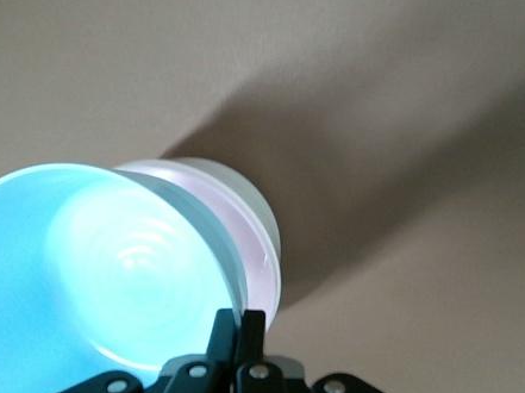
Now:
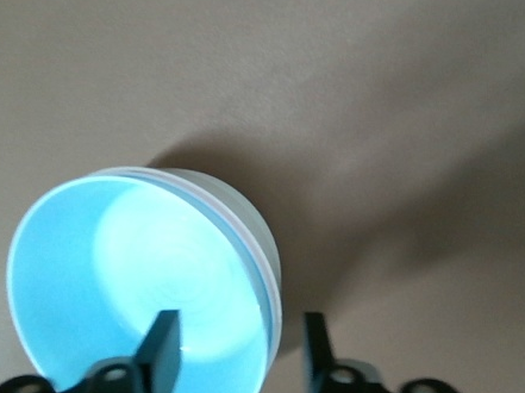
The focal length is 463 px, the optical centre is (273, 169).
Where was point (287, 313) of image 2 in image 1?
[287, 276]
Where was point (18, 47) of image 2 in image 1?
[43, 57]
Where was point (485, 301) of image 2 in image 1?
[450, 260]
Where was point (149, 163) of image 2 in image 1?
[160, 156]
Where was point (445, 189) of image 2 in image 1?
[414, 169]
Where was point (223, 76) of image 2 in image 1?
[223, 78]
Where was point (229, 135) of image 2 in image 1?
[230, 128]
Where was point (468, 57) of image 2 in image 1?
[429, 57]
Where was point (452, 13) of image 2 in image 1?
[415, 20]
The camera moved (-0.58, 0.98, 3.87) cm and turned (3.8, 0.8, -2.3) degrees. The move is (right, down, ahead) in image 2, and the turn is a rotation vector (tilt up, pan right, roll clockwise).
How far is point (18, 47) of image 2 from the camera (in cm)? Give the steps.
In image 1: (43, 57)
Lens distortion: small
With the camera's turn undone = (43, 57) rotated by (-3.8, -0.8, 2.3) degrees = (42, 79)
Shift in y = 79 − 47 = 32 px
Pixels from centre = 79 − 169 = -90 px
Depth = (focal length × move down − pixels from centre × move ahead) / shift = (463 × 0.98 − (-90) × 3.87) / 32 = (453.74 − (-348.3)) / 32 = 802.04 / 32 = 25.1 cm
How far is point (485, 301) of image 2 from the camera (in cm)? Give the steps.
In image 1: (450, 260)
Lens distortion: small
With the camera's turn undone = (450, 260) rotated by (-3.8, -0.8, 2.3) degrees = (441, 299)
Shift in x = 441 − 485 = -44 px
Pixels from centre = 441 − 273 = 168 px
Depth = (focal length × move right − pixels from centre × move ahead) / shift = (463 × (-0.58) − 168 × 3.87) / (-44) = (-268.54 − 650.16) / (-44) = -918.7 / (-44) = 20.9 cm
